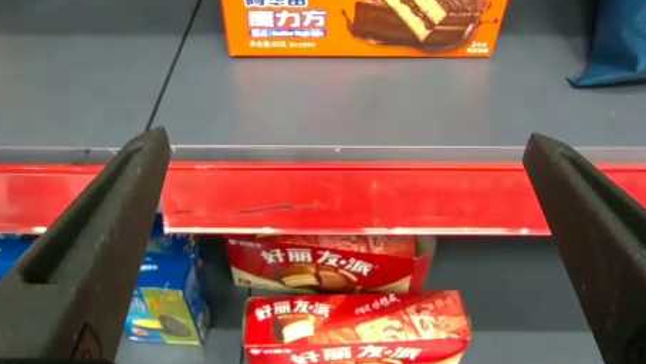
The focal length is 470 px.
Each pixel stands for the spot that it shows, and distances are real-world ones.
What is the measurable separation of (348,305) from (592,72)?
0.35 meters

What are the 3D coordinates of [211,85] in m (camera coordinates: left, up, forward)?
(0.069, 0.060, 0.282)

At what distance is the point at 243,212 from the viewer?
0.25m

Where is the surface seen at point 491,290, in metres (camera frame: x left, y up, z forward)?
(-0.234, -0.150, 0.646)

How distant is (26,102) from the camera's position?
271 mm

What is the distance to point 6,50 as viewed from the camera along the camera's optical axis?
313 mm

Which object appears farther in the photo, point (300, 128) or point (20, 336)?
point (300, 128)

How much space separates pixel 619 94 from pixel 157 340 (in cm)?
55.3

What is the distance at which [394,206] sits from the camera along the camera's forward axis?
0.25 meters

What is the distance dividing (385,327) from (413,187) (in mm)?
305

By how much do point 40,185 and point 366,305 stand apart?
37.0 centimetres

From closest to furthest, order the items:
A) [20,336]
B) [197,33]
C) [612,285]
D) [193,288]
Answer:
[20,336] → [612,285] → [197,33] → [193,288]

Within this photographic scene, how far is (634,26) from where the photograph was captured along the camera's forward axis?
26.2cm

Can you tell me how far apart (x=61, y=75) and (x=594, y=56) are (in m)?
0.34

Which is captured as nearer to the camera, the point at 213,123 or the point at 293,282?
the point at 213,123

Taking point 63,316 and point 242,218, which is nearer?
point 63,316

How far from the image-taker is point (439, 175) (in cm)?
24.1

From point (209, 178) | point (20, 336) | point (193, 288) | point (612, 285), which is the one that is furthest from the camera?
point (193, 288)

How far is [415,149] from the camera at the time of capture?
0.24 metres

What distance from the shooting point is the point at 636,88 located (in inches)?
10.94

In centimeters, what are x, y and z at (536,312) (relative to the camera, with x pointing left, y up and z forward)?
(-28.7, -17.4, 62.8)

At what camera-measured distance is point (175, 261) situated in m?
0.52

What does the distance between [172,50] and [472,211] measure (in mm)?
221
